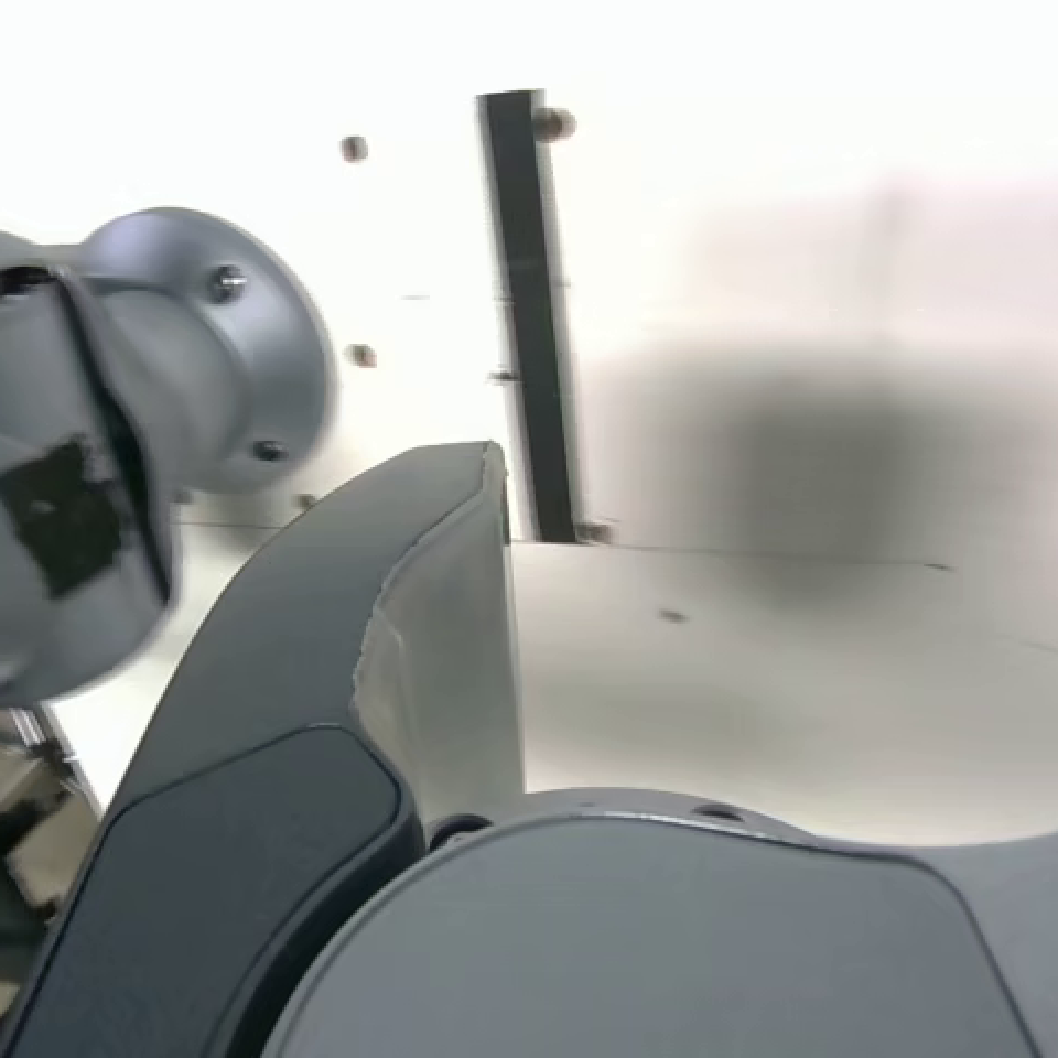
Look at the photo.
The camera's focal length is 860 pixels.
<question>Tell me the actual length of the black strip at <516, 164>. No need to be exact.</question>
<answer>About 15 cm</answer>
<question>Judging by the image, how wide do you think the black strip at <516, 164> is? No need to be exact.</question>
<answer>About 2 cm</answer>
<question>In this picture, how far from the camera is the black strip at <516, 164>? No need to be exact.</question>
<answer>About 25 cm</answer>
